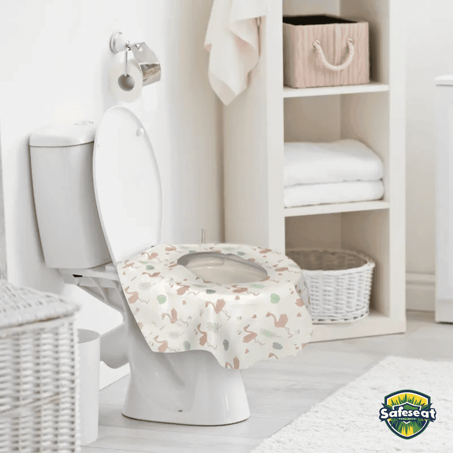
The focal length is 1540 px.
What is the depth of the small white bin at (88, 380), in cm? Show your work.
Opposite edges: (88, 329), (88, 443)
Physical size ≈ 26.2 cm
Size in the image = 443 - 329 = 114 px
Depth = focal length · physical size / size in the image = 1540 · 26.2 / 114 = 353.9 cm
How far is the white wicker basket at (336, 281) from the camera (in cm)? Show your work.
Opposite edges: (292, 260), (373, 260)
Physical size ≈ 25.4 cm
Size in the image = 373 - 292 = 81 px
Depth = focal length · physical size / size in the image = 1540 · 25.4 / 81 = 482.9 cm
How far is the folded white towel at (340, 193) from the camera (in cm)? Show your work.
Opposite edges: (284, 196), (384, 188)
Physical size ≈ 30.9 cm
Size in the image = √((384 - 284)² + (196 - 188)²) = 100 px
Depth = focal length · physical size / size in the image = 1540 · 30.9 / 100 = 475.9 cm
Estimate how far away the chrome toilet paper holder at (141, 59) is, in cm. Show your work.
Opposite edges: (115, 32), (130, 90)
Physical size ≈ 15.6 cm
Size in the image = √((130 - 115)² + (90 - 32)²) = 60 px
Depth = focal length · physical size / size in the image = 1540 · 15.6 / 60 = 400.4 cm
